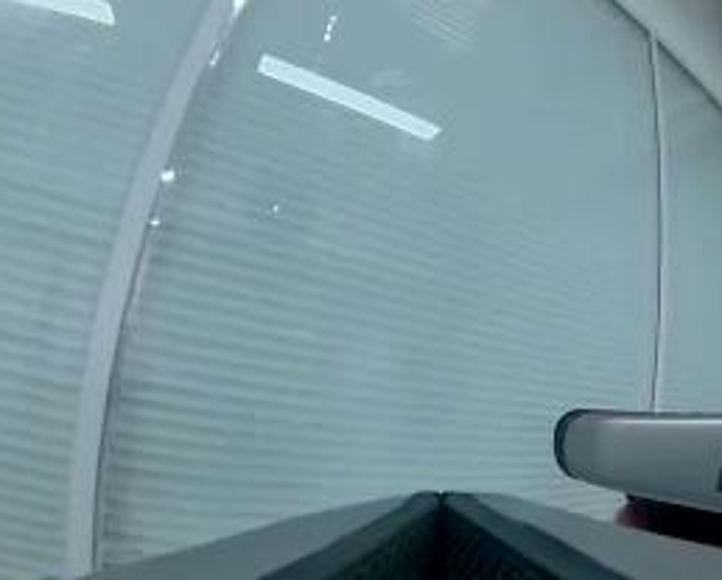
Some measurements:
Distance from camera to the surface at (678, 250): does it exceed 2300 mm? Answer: no
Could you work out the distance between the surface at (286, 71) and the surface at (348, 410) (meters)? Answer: ~0.530 m
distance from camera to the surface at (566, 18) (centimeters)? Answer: That's 88.7 cm.
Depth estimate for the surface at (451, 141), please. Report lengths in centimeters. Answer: 72.1 cm from the camera.
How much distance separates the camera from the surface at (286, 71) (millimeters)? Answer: I'd say 629 mm.
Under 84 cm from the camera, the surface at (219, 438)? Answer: yes
